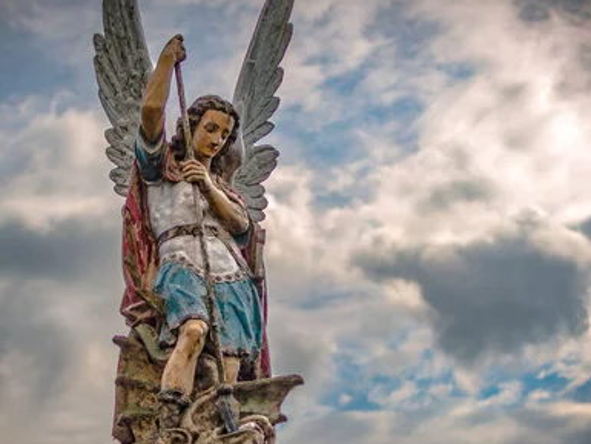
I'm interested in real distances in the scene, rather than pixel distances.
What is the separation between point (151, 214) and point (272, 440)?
5.95ft

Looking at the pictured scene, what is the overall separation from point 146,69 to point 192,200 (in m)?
1.48

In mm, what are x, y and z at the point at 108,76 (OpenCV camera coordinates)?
(-1412, -1100, 8823)

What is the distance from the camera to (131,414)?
712 cm

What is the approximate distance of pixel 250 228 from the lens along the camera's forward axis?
8121mm

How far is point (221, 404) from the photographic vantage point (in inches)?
267

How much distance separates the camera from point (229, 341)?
7.30 m

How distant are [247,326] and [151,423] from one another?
89 cm

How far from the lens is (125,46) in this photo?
29.1 feet

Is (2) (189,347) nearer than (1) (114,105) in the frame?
Yes

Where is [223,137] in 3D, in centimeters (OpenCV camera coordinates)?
(-50, -59, 813)

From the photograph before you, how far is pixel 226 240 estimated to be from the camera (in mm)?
7798

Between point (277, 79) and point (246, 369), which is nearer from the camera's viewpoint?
point (246, 369)

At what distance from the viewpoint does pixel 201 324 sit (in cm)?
711

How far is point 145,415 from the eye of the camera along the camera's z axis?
23.3 feet

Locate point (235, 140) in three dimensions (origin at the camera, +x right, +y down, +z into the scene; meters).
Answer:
(-0.43, -0.58, 8.32)

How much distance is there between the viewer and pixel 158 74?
299 inches

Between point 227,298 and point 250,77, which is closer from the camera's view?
point 227,298

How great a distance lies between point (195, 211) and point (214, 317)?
0.81 meters

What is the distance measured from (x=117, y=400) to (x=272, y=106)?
3002 millimetres

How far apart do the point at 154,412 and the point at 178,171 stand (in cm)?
169
